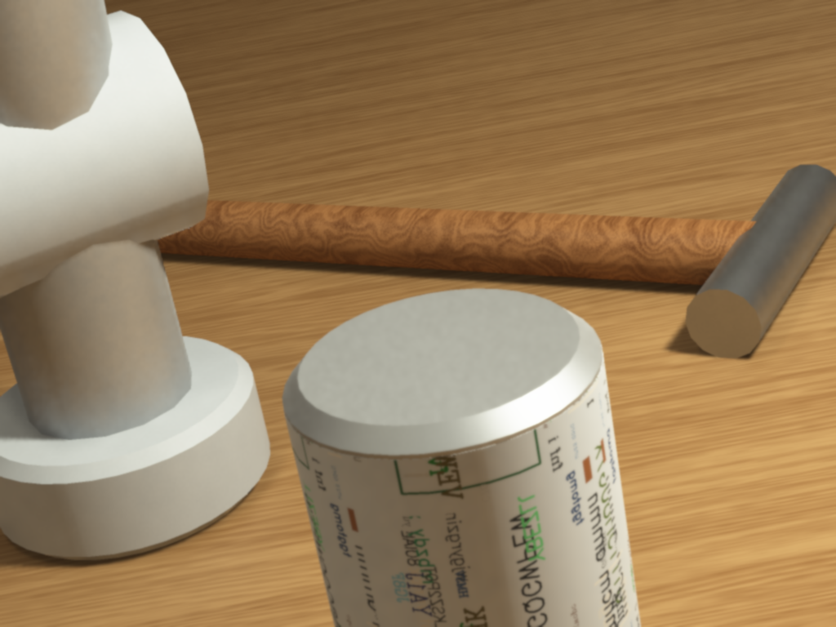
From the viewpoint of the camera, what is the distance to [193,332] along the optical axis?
65.7 centimetres

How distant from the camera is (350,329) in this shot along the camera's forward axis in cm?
34.9

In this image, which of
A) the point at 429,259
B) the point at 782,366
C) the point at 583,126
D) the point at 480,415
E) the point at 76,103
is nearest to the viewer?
the point at 480,415

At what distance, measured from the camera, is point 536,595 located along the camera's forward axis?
321 mm

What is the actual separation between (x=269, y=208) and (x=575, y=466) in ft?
1.304

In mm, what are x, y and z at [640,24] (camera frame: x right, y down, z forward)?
(126, -164, 929)

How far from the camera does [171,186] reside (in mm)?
490

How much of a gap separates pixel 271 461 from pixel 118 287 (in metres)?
0.089

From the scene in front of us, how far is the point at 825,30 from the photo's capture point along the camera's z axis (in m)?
0.863

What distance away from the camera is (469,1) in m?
1.038

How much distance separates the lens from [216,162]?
84.1 cm

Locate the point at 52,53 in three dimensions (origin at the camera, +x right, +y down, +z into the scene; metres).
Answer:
(-0.102, -0.073, 0.458)

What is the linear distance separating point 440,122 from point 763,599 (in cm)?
44.2

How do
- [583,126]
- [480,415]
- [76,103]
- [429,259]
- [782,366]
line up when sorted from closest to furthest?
[480,415] < [76,103] < [782,366] < [429,259] < [583,126]

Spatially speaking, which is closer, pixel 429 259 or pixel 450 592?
pixel 450 592

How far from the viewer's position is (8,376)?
2.130 ft

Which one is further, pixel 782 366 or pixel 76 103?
pixel 782 366

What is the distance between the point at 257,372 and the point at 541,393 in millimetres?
315

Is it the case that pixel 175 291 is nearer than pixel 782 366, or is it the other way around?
pixel 782 366

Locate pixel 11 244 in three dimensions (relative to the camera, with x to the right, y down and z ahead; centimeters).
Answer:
(-11.7, -2.0, 47.0)

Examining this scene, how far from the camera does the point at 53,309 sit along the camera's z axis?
0.494 m

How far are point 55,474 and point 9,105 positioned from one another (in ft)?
0.377

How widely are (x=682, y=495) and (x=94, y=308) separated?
0.186m
